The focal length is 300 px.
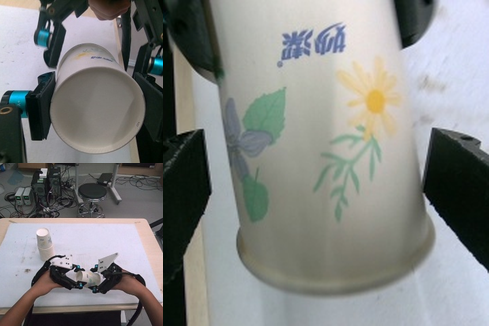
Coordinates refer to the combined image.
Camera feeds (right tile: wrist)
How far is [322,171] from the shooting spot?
0.093 m

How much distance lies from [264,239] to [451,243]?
0.135 meters

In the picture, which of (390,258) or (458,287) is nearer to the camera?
(390,258)

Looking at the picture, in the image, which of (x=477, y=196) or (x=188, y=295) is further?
(x=188, y=295)

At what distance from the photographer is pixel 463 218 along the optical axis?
0.310ft

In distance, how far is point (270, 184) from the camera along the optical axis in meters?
0.095

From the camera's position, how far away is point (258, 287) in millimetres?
168

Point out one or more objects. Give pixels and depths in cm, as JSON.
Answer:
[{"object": "cup", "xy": [311, 136], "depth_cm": 9.2}]

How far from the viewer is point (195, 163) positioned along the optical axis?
95mm

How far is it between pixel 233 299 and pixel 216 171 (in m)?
0.079

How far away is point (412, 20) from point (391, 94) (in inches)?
1.48

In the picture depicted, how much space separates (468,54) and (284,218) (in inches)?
8.67

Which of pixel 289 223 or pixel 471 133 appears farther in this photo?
pixel 471 133

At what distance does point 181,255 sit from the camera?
0.082 meters

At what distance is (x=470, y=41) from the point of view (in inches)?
9.90

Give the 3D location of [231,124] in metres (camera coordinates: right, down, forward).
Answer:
(-0.032, -0.013, 0.098)

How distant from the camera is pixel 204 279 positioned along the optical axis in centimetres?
16.5

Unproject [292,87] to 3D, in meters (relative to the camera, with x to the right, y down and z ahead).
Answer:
(-0.011, -0.023, 0.091)
